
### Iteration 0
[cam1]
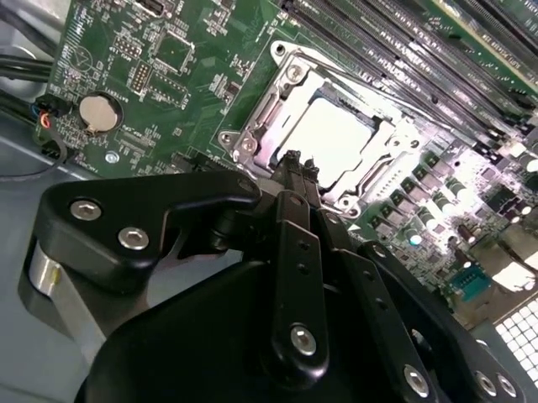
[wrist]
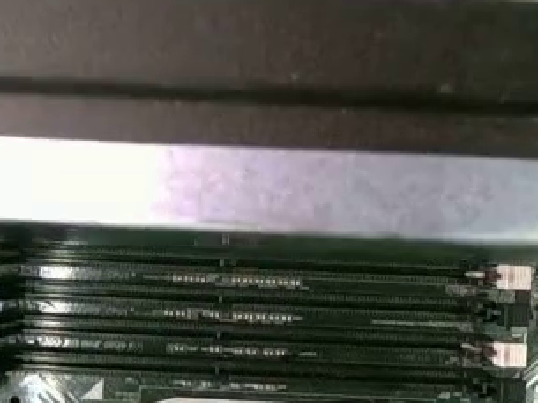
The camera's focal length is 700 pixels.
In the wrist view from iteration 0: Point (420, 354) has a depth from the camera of 19.5 cm.

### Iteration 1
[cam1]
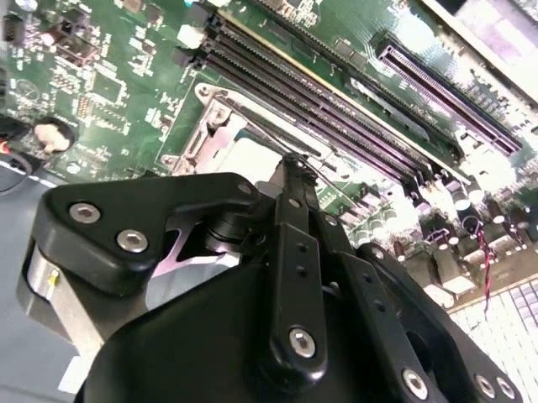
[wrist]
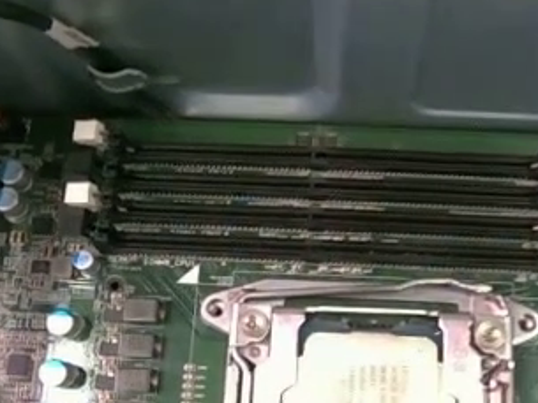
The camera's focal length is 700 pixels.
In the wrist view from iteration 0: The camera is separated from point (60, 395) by 20.2 cm.
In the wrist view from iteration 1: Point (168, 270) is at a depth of 21.8 cm.
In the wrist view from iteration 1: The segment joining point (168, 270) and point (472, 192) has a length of 9.7 cm.
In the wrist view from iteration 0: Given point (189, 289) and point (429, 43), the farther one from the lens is point (189, 289).
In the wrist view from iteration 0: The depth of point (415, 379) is 19.5 cm.
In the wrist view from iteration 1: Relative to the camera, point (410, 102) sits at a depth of 21.8 cm.
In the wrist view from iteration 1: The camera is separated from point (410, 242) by 21.4 cm.
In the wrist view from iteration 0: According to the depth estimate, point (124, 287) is 20.1 cm from the camera.
